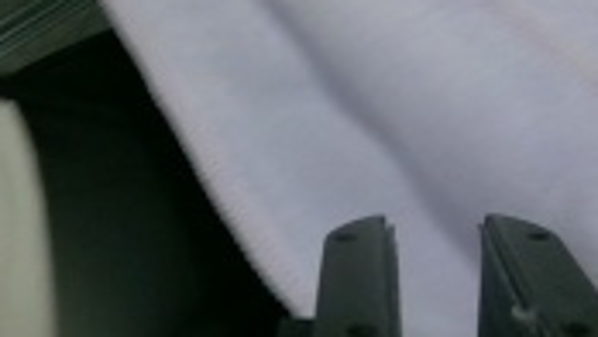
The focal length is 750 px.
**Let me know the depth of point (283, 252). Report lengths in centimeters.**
It's 17 cm away.

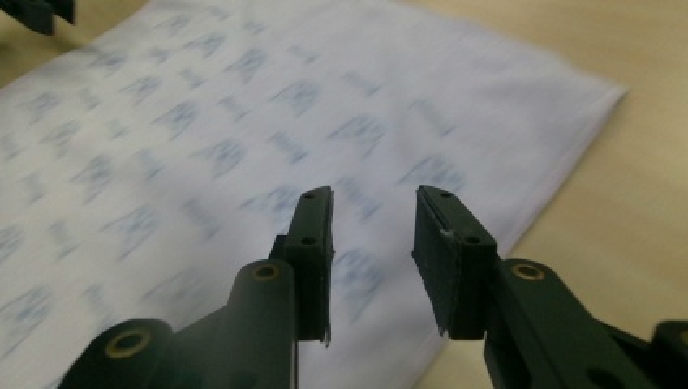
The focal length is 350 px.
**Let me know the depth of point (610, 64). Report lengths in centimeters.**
It's 19 cm away.

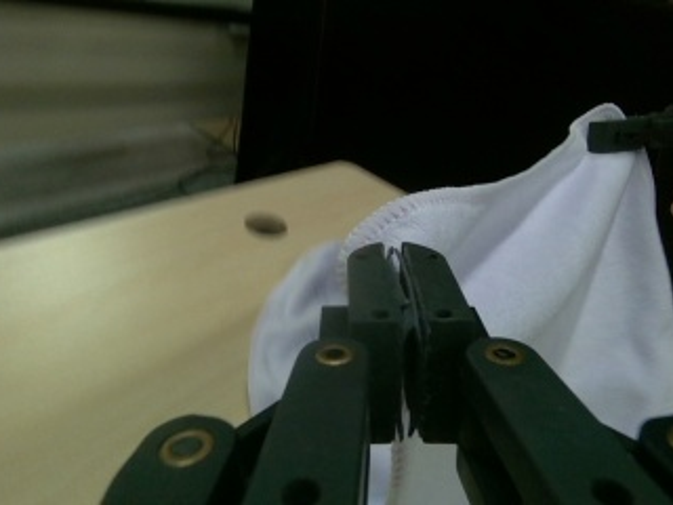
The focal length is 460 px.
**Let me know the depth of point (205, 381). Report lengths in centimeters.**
It's 33 cm away.

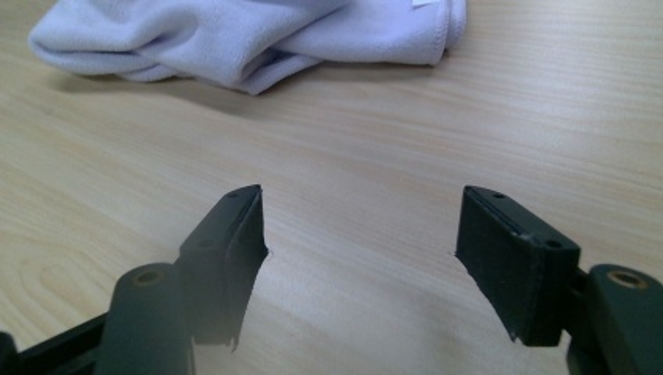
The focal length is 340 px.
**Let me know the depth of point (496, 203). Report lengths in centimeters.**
It's 9 cm away.

